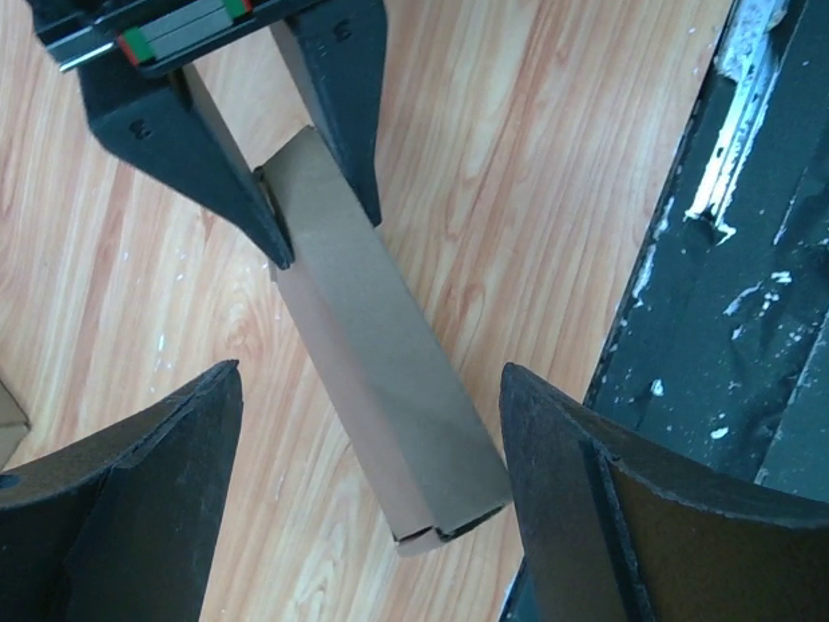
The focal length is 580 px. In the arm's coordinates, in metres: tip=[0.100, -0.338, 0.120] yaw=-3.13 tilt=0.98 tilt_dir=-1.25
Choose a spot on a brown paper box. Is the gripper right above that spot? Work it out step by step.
Brown paper box: at (425, 451)
Going straight down, the gripper lands at: (399, 367)
Gap right in the picture ~ 0.009 m
Gap up in the picture ~ -0.023 m
Picture right, in the arm's axes = (cos(yaw), sin(yaw)) = (cos(-3.13), sin(-3.13)) = (-1.000, -0.012)
Picture up, in the arm's axes = (-sin(yaw), cos(yaw)) = (0.012, -1.000)
Move = gap right * picture right + gap up * picture up = 0.009 * (-1.000, -0.012) + (-0.023) * (0.012, -1.000) = (-0.009, 0.023) m
Target = tip + move = (0.100, -0.338) + (-0.009, 0.023) = (0.091, -0.315) m
Length of the move = sqrt((-0.009)**2 + 0.023**2) = 0.025 m
Lined up (within 0.02 m)? 0.025 >= 0.02, so no
